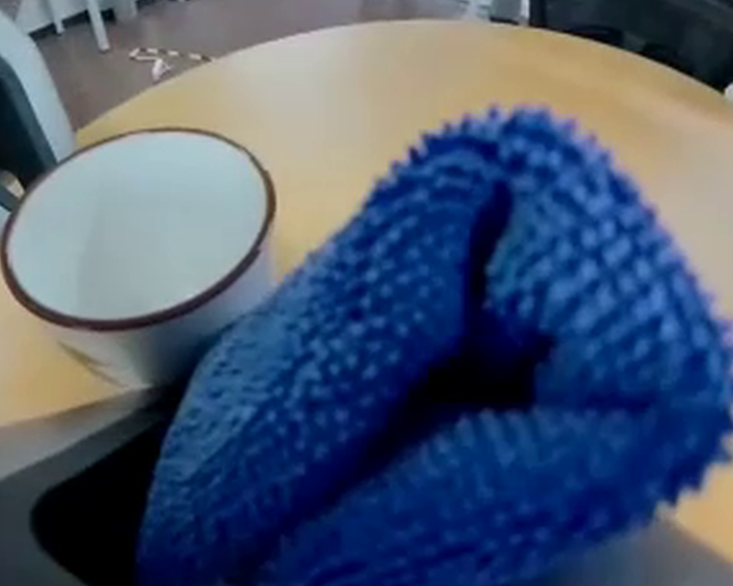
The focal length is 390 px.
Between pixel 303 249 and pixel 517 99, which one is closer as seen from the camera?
pixel 303 249

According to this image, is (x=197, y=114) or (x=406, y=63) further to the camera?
(x=406, y=63)

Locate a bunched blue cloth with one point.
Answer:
(455,354)

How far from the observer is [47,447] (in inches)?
2.30

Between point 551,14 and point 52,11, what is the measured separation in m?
3.225

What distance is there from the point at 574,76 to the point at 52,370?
547 millimetres

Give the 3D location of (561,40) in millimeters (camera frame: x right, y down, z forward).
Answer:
(297, -325, 482)

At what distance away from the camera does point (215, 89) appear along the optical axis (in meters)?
0.307

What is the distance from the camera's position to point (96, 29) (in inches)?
71.34

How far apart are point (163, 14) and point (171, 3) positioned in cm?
28.6

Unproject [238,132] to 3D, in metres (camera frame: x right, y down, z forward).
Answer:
(-0.094, -0.123, 0.272)

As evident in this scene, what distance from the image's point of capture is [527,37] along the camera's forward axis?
46.7 centimetres

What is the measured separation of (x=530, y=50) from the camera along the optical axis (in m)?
0.440

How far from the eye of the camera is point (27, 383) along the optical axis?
0.466 ft

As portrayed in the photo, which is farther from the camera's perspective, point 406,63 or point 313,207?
point 406,63

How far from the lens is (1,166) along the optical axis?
0.119m

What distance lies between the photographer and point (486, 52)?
1.369ft

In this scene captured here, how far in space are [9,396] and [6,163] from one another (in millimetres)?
114
